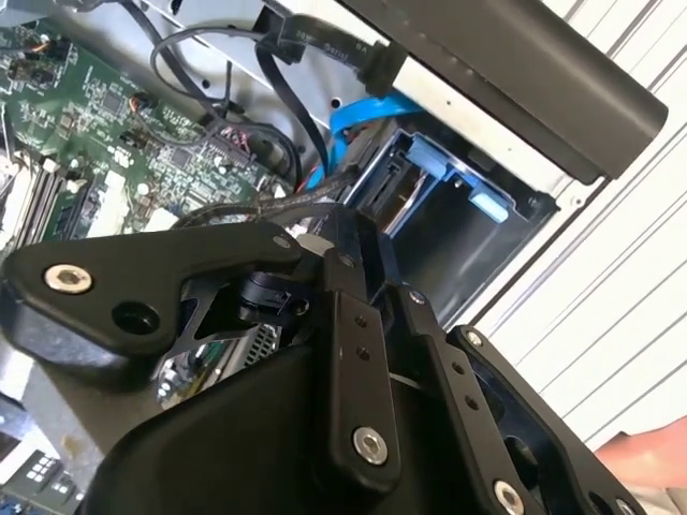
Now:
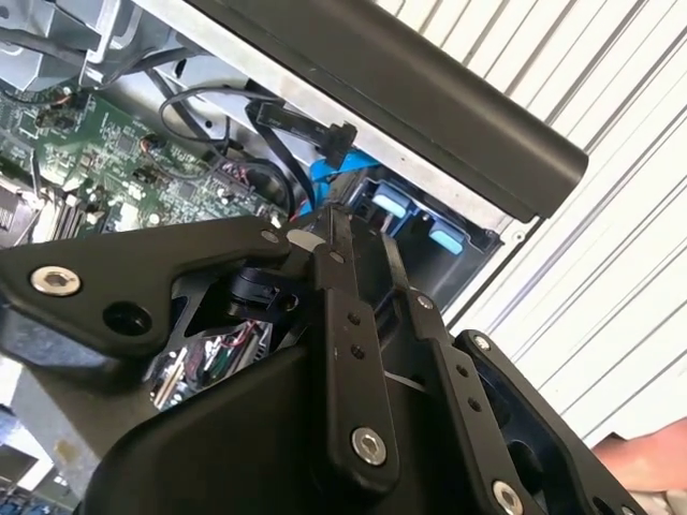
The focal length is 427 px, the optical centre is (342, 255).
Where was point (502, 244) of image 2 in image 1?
[558, 209]
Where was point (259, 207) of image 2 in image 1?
[260, 178]
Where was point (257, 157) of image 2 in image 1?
[259, 122]
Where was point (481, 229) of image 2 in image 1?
[533, 191]
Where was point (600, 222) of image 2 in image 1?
[630, 203]
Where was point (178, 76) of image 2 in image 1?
[174, 12]
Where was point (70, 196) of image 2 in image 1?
[48, 161]
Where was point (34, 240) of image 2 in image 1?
[8, 212]
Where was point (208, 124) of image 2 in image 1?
[206, 84]
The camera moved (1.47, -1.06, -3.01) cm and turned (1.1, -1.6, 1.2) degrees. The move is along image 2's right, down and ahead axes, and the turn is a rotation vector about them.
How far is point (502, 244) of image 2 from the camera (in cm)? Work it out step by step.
In image 1: (558, 209)
Lens distortion: small
With the camera's turn undone = (558, 209) rotated by (-1.1, 1.6, -1.2) degrees = (572, 212)
Disparity in x = 572 - 502 = 70 px
Pixels from centre = 572 - 342 = 230 px
Depth = (focal length * move right - pixels from centre * move ahead) / disparity = (427 * 1.47 - 230 * (-3.01)) / 70 = (627.69 - (-692.3)) / 70 = 1319.99 / 70 = 18.9 cm
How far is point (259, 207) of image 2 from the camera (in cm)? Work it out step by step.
In image 1: (260, 178)
Lens distortion: small
With the camera's turn undone = (260, 178) rotated by (-1.1, 1.6, -1.2) degrees = (271, 188)
Disparity in y = 188 - 207 = -19 px
Pixels from centre = 188 - 255 = -67 px
Depth = (focal length * move down - pixels from centre * move ahead) / disparity = (427 * (-1.06) - (-67) * (-3.01)) / (-19) = (-452.62 - 201.67) / (-19) = -654.29 / (-19) = 34.4 cm
